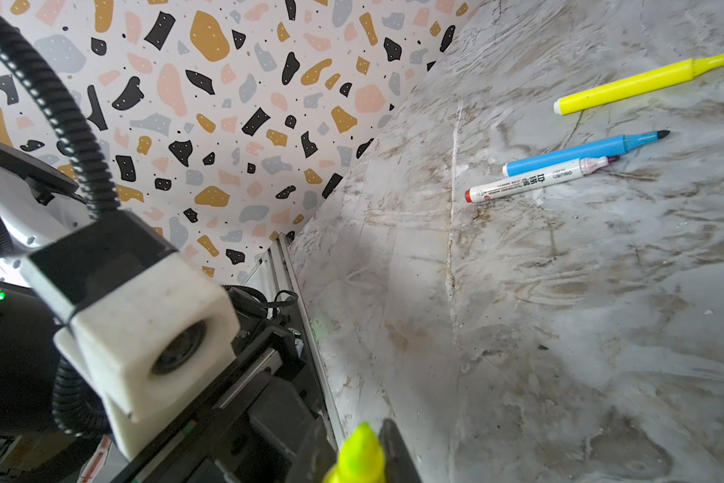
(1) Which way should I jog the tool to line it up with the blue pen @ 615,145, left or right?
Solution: right
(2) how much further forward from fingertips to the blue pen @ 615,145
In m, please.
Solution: 0.21m
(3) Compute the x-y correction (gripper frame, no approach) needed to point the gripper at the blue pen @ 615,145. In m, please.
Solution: right by 0.21m, up by 0.04m
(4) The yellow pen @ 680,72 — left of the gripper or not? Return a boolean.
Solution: false
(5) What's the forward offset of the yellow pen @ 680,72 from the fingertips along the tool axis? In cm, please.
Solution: 22cm
